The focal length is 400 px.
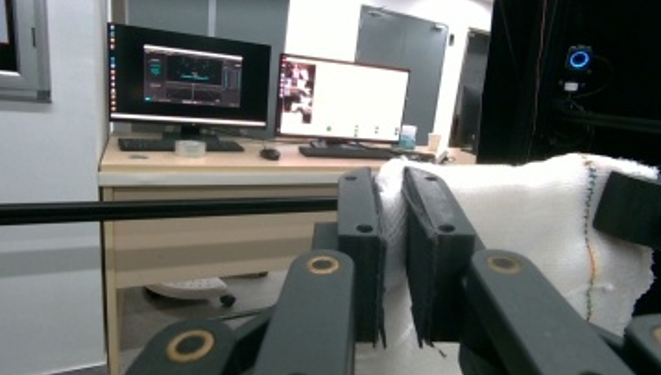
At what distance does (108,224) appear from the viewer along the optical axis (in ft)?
4.132

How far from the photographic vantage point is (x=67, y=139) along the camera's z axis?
1.134 m

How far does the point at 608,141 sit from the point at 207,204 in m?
1.315

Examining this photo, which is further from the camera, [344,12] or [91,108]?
[344,12]

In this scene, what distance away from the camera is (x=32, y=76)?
3.451ft

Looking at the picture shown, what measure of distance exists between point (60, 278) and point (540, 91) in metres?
1.665

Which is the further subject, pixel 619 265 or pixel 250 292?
pixel 250 292

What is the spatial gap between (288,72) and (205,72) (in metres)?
0.342

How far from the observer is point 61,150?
3.726ft

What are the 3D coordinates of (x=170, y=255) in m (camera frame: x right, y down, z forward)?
(-0.541, 0.232, 1.386)

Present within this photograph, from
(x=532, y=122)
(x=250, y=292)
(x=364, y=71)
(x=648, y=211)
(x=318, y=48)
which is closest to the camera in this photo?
(x=648, y=211)

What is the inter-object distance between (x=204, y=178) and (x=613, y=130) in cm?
137.5

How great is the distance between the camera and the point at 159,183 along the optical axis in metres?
1.256

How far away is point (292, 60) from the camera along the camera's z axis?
1.720 m

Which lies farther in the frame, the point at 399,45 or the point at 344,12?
the point at 399,45

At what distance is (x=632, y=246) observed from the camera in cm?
14.9

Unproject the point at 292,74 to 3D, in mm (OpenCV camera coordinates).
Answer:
(-163, -490, 1740)

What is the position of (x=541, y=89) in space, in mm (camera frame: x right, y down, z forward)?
(747, -346, 1375)

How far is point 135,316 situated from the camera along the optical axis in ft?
5.635

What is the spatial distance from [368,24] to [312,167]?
4.219 metres

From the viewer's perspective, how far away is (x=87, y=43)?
3.597ft

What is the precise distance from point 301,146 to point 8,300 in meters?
1.125

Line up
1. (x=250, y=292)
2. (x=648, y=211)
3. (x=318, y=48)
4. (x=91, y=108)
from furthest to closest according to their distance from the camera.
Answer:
(x=318, y=48) → (x=250, y=292) → (x=91, y=108) → (x=648, y=211)
